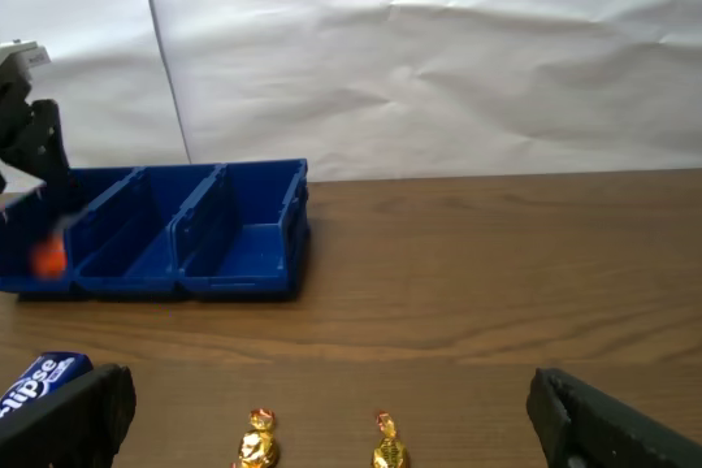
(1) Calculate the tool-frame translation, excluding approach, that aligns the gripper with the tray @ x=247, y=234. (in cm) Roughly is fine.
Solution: Left: 11 centimeters, then down: 15 centimeters.
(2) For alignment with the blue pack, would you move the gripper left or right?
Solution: Left.
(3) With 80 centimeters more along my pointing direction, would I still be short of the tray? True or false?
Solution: False.
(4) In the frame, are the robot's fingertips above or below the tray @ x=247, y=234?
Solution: Below.
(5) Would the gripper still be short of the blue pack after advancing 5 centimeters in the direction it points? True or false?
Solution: True.
